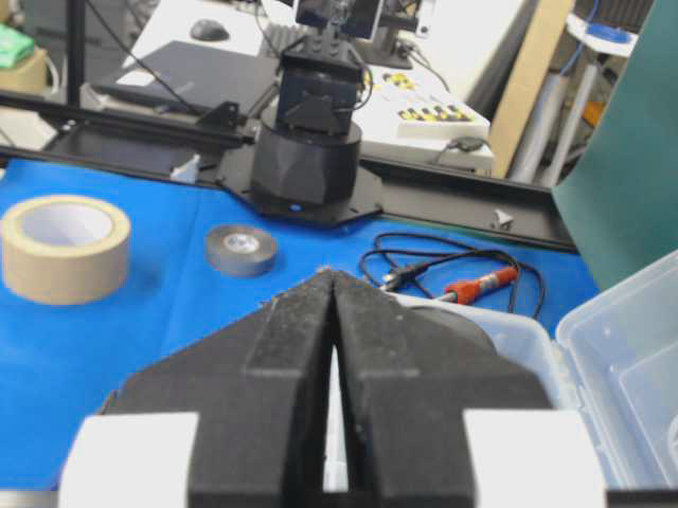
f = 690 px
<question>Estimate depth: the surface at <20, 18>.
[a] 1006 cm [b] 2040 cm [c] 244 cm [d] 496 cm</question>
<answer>[c]</answer>
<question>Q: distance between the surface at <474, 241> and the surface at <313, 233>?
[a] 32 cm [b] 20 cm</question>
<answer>[b]</answer>
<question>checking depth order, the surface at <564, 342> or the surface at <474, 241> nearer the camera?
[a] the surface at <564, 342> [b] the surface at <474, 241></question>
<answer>[a]</answer>
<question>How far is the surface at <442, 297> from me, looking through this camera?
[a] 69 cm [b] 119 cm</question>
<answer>[a]</answer>
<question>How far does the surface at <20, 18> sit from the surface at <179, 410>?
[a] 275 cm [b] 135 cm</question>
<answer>[a]</answer>
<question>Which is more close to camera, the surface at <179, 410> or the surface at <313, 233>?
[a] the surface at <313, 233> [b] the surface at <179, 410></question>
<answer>[b]</answer>
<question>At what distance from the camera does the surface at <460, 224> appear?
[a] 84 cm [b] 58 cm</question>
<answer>[a]</answer>
